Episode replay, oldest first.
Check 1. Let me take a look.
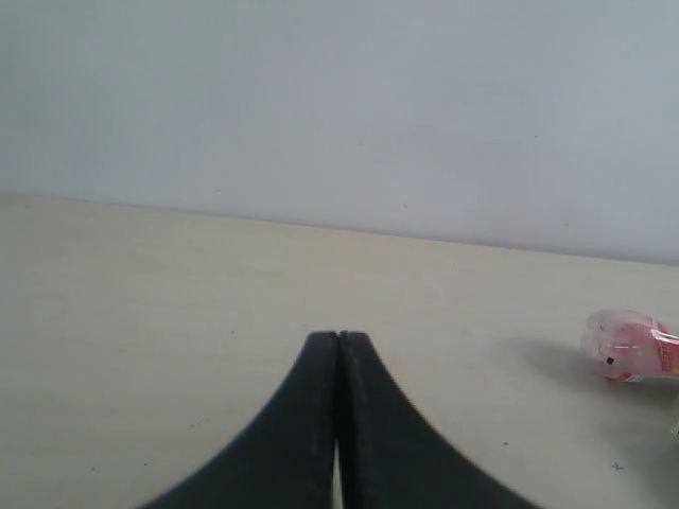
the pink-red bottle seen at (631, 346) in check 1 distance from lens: 48.3 centimetres
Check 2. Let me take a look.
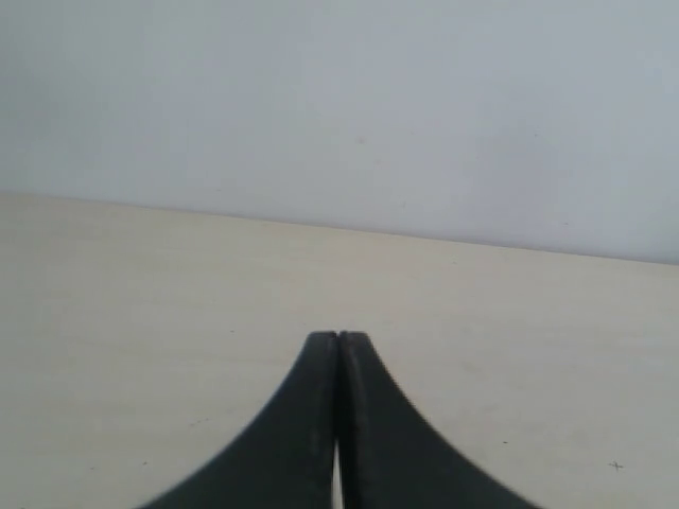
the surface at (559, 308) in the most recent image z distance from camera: 62.0 centimetres
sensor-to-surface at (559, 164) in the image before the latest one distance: 71.9 centimetres
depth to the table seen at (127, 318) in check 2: 46.3 centimetres
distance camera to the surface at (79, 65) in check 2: 58.2 centimetres
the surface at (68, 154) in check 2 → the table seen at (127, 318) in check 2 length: 27.2 centimetres
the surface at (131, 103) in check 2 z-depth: 60.8 centimetres
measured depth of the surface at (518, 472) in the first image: 38.5 centimetres
